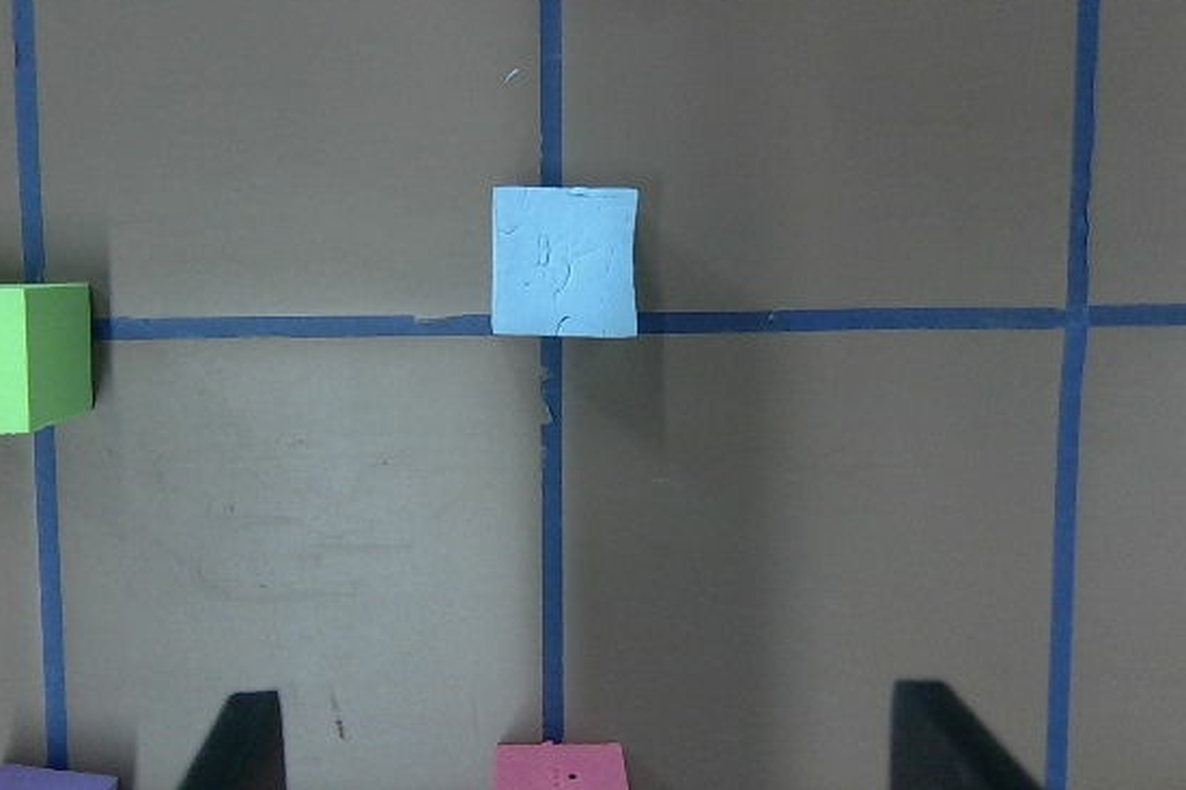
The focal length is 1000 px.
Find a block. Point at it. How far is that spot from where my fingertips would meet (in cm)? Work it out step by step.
Where the fingertips would meet: pixel (580, 708), depth ≈ 16.0 cm
Block: pixel (562, 240), depth ≈ 39.9 cm
Forward = object depth - fingertip depth = 39.9 - 16.0 = 23.9 cm
Right of the fingertips ≈ 1.2 cm
Down from the fingertips ≈ -10.2 cm
Distance = √(forward² + right² + down²) = √(23.9² + 1.2² + (-10.2)²) = 26.0 cm
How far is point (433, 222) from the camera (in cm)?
45.9
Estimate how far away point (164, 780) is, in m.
0.48
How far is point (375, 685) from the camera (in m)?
0.48
